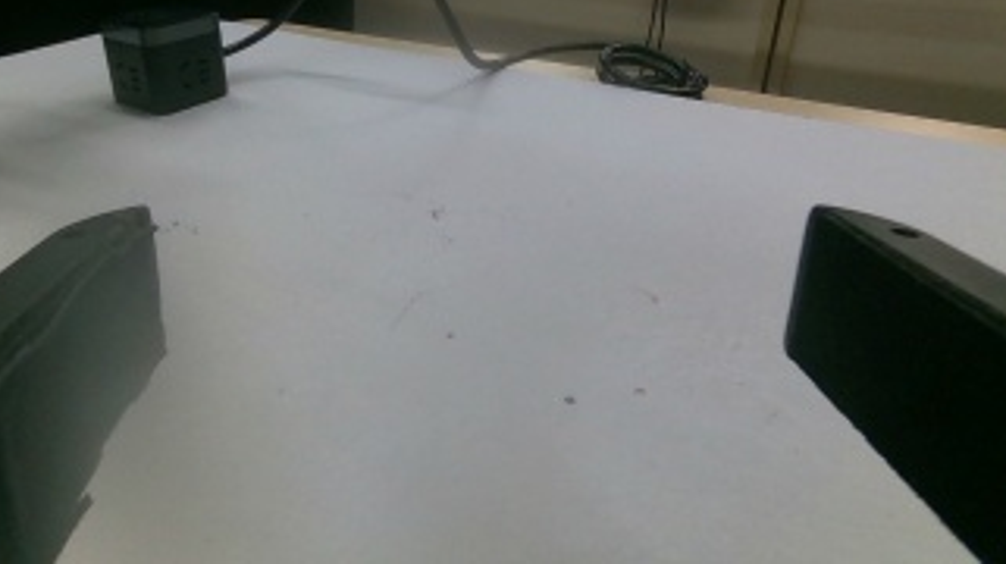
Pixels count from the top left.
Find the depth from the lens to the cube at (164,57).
42.5 centimetres
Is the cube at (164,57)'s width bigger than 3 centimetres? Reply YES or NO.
YES
